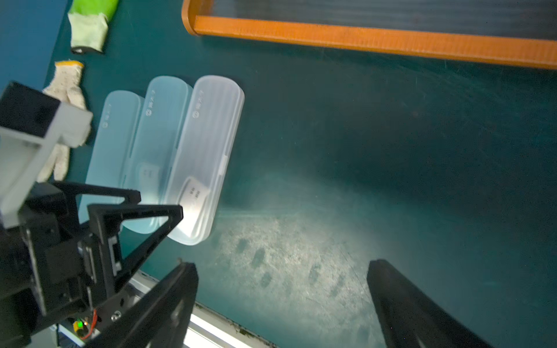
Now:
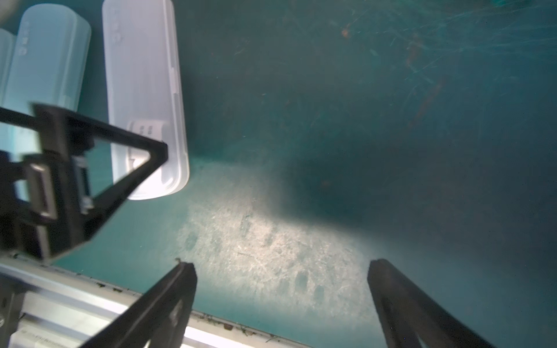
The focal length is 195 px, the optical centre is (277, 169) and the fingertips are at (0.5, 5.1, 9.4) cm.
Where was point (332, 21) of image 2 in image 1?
[403, 103]
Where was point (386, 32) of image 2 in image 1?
[457, 117]
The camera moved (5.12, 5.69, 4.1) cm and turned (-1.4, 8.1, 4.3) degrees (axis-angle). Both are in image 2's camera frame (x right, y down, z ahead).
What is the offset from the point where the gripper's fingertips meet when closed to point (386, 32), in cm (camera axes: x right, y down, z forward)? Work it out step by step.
Same point in image 1: (457, 117)
Lens distortion: small, but non-square pixels can throw off triangulation
Estimated depth ~ 19.8 cm
Right of the camera ~ 11.1 cm
Down from the camera ~ -12.9 cm
From the fingertips = (right, down, depth) - fingertips = (11.1, -12.9, 19.8) - (0.5, 5.1, 9.4) = (10.6, -18.0, 10.4) cm
If I closed now, would that point be between the fingertips? no
